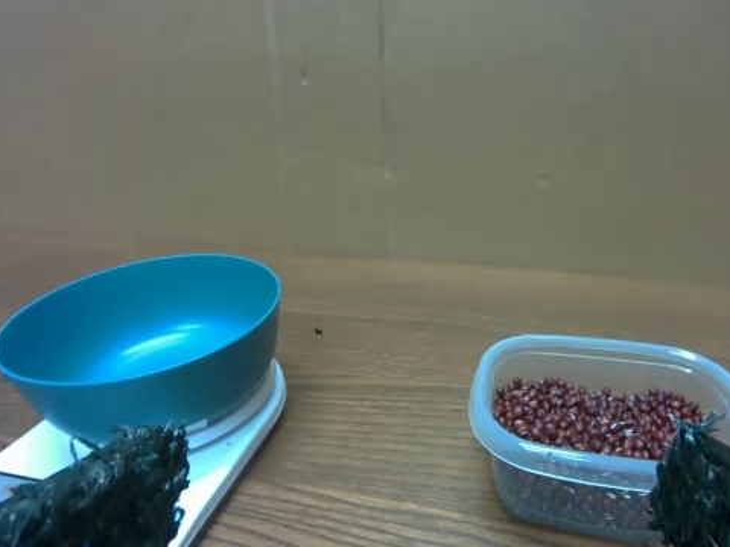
Is the white scale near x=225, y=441 left or right of the gripper, and by how much? No need to be exact. Say it as you would aloud.
Answer:
Left by thirteen centimetres.
Is the white scale beyond where the jaws end up after a 7 centimetres advance along their pointing direction? (Y/N)
Answer:
Y.
I want to know the distance between the gripper fingertips and the bright blue bowl near x=137, y=348. No need to be exact. Say it as you would aloud.
Answer:
Thirty-six centimetres.
